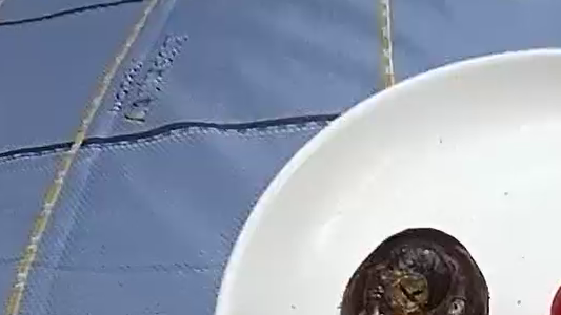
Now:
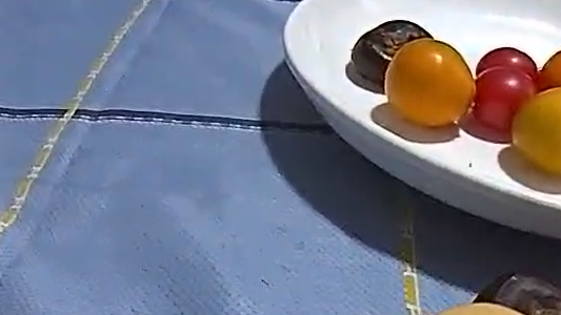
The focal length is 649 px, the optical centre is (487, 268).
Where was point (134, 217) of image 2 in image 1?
out of view
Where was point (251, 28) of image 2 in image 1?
[201, 214]
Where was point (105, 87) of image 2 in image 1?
out of view
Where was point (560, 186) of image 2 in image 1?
out of view
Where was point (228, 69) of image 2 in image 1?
out of view
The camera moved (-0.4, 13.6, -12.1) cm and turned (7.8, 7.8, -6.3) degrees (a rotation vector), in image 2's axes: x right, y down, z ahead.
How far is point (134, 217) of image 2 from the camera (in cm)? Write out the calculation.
Match in image 1: out of view, so can't triangulate
Depth ≈ 21.0 cm
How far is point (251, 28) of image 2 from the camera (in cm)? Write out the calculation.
Match in image 1: (201, 214)
Lens distortion: too large to triangulate
Depth ≈ 34.2 cm
